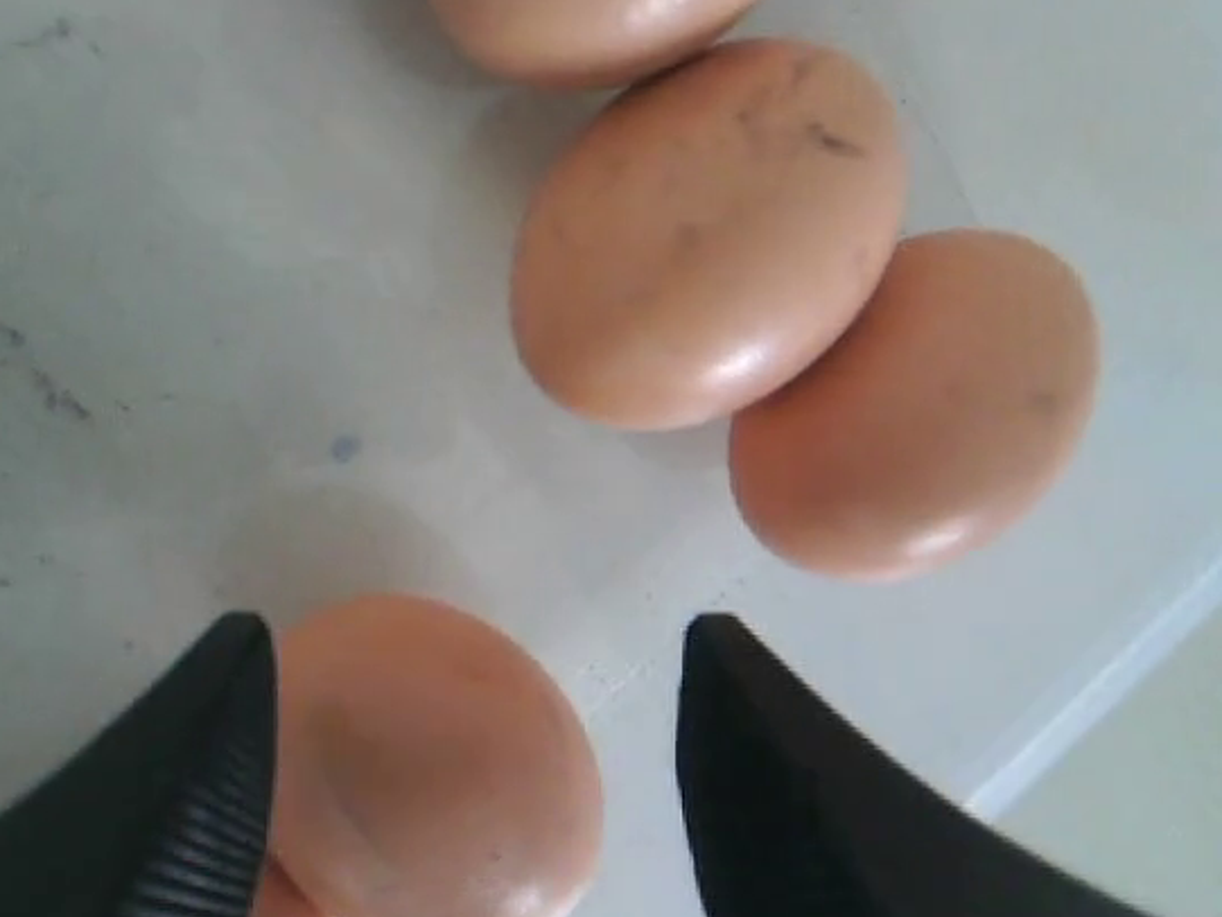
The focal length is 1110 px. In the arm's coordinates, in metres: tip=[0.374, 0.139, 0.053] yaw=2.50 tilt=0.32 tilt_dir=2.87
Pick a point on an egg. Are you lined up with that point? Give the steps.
Egg: at (430, 769)
Where the gripper would land: (419, 580)
Gap right in the image ≈ -0.004 m
Gap up in the image ≈ -0.015 m
Image right, in the arm's axes = (cos(yaw), sin(yaw)) = (cos(2.50), sin(2.50)) = (-0.801, 0.598)
Image up, in the arm's axes = (-sin(yaw), cos(yaw)) = (-0.598, -0.801)
Move = gap right × image right + gap up × image up = -0.004 × (-0.801, 0.598) + (-0.015) × (-0.598, -0.801) = (0.012, 0.010) m
New position = tip + move = (0.374, 0.139) + (0.012, 0.010) = (0.386, 0.149) m
Distance to move = √(0.012² + 0.010²) = 0.016 m
Lined up (within 0.02 m)? 0.016 < 0.02, so yes
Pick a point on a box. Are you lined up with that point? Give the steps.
Box: at (46, 308)
Where the gripper would land: (419, 580)
Gap right in the image ≈ -0.046 m
Gap up in the image ≈ 0.033 m
Image right, in the arm's axes = (cos(yaw), sin(yaw)) = (cos(2.50), sin(2.50)) = (-0.801, 0.598)
Image up, in the arm's axes = (-sin(yaw), cos(yaw)) = (-0.598, -0.801)
Move = gap right × image right + gap up × image up = -0.046 × (-0.801, 0.598) + 0.033 × (-0.598, -0.801) = (0.017, -0.054) m
New position = tip + move = (0.374, 0.139) + (0.017, -0.054) = (0.391, 0.085) m
Distance to move = √(0.017² + (-0.054)²) = 0.057 m
Lined up (within 0.02 m)? 0.057 ≥ 0.02, so no
